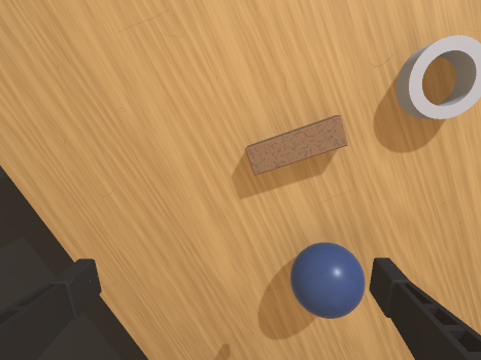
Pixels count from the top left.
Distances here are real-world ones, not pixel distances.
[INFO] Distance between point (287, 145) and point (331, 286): 4.0 inches
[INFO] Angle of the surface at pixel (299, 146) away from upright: 90 degrees
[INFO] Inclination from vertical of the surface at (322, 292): 68 degrees
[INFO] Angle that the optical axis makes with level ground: 73 degrees
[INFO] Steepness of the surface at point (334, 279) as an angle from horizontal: 36 degrees
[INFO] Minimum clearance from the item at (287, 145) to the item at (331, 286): 2.6 inches
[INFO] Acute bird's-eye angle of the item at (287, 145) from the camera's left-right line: 21 degrees
